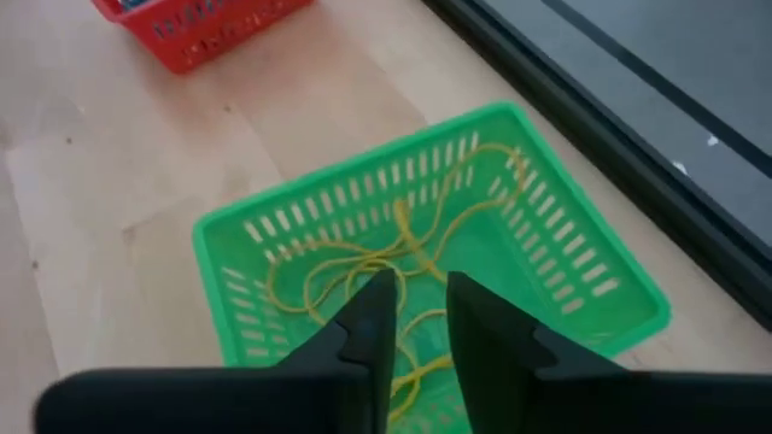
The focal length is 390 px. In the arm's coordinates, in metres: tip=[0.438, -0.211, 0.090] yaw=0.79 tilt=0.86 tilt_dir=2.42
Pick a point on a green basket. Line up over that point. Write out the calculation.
Green basket: pixel (537, 247)
Going straight down, the gripper lands at: (422, 347)
Gap right in the image ≈ 0.057 m
Gap up in the image ≈ 0.044 m
Image right, in the arm's axes = (cos(yaw), sin(yaw)) = (cos(0.79), sin(0.79)) = (0.704, 0.710)
Image up, in the arm's axes = (-sin(yaw), cos(yaw)) = (-0.710, 0.704)
Move = gap right × image right + gap up × image up = 0.057 × (0.704, 0.710) + 0.044 × (-0.710, 0.704) = (0.009, 0.071) m
New position = tip + move = (0.438, -0.211) + (0.009, 0.071) = (0.447, -0.140) m
Distance to move = √(0.009² + 0.071²) = 0.072 m
Already lined up (within 0.02 m)? 0.072 ≥ 0.02, so no
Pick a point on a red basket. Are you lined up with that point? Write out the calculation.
Red basket: pixel (188, 30)
Going straight down, the gripper lands at: (422, 347)
Gap right in the image ≈ -0.143 m
Gap up in the image ≈ 0.189 m
Image right, in the arm's axes = (cos(yaw), sin(yaw)) = (cos(0.79), sin(0.79)) = (0.704, 0.710)
Image up, in the arm's axes = (-sin(yaw), cos(yaw)) = (-0.710, 0.704)
Move = gap right × image right + gap up × image up = -0.143 × (0.704, 0.710) + 0.189 × (-0.710, 0.704) = (-0.235, 0.032) m
New position = tip + move = (0.438, -0.211) + (-0.235, 0.032) = (0.203, -0.179) m
Distance to move = √((-0.235)² + 0.032²) = 0.237 m
Lined up (within 0.02 m)? 0.237 ≥ 0.02, so no
